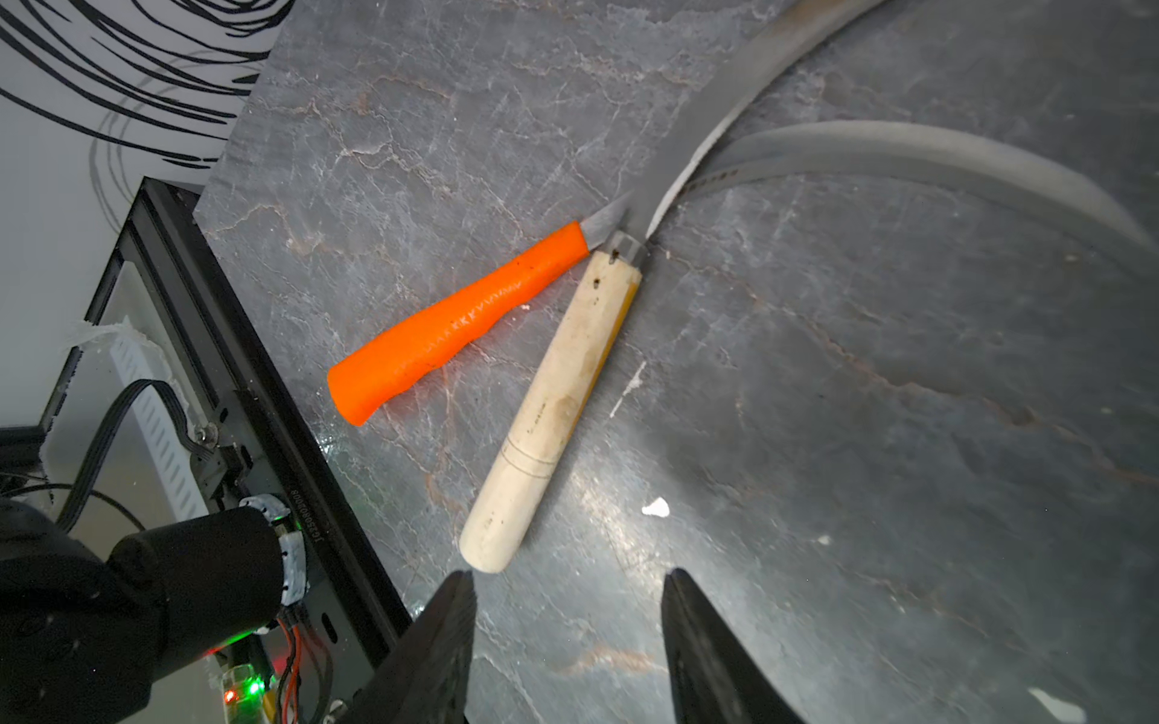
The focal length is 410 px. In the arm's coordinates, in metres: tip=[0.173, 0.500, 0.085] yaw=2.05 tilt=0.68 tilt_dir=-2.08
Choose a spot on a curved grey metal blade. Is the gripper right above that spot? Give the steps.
Curved grey metal blade: at (661, 179)
Where the gripper would land: (645, 516)
Gap right in the picture ≈ 0.011 m
Gap up in the picture ≈ 0.121 m
Picture right, in the arm's axes = (cos(yaw), sin(yaw)) = (cos(2.05), sin(2.05)) = (-0.461, 0.887)
Picture up, in the arm's axes = (-sin(yaw), cos(yaw)) = (-0.887, -0.461)
Move = gap right × picture right + gap up × picture up = 0.011 × (-0.461, 0.887) + 0.121 × (-0.887, -0.461) = (-0.112, -0.046) m
Goal = tip + move = (0.173, 0.500) + (-0.112, -0.046) = (0.061, 0.454) m
Length of the move = √((-0.112)² + (-0.046)²) = 0.121 m
Lined up (within 0.02 m)? 0.121 ≥ 0.02, so no
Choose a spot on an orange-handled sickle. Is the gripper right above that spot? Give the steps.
Orange-handled sickle: at (428, 338)
Where the gripper would land: (645, 516)
Gap right in the picture ≈ -0.095 m
Gap up in the picture ≈ 0.069 m
Picture right, in the arm's axes = (cos(yaw), sin(yaw)) = (cos(2.05), sin(2.05)) = (-0.461, 0.887)
Picture up, in the arm's axes = (-sin(yaw), cos(yaw)) = (-0.887, -0.461)
Move = gap right × picture right + gap up × picture up = -0.095 × (-0.461, 0.887) + 0.069 × (-0.887, -0.461) = (-0.017, -0.116) m
Goal = tip + move = (0.173, 0.500) + (-0.017, -0.116) = (0.156, 0.384) m
Length of the move = √((-0.017)² + (-0.116)²) = 0.117 m
Lined up (within 0.02 m)? 0.117 ≥ 0.02, so no
